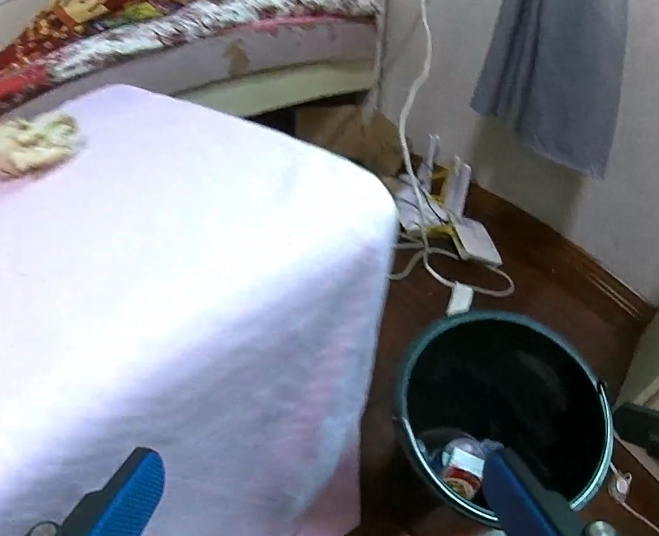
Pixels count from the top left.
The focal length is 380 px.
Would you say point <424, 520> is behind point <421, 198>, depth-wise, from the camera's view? Nope.
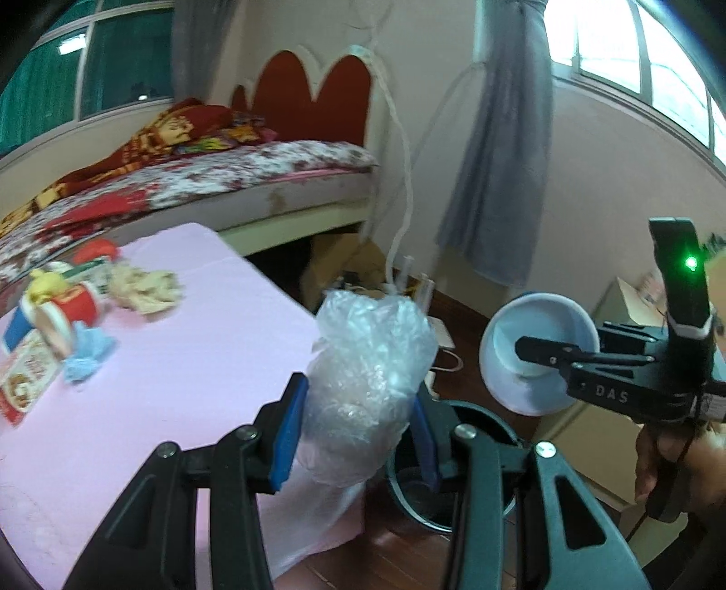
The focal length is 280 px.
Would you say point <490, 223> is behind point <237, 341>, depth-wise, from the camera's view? Yep.
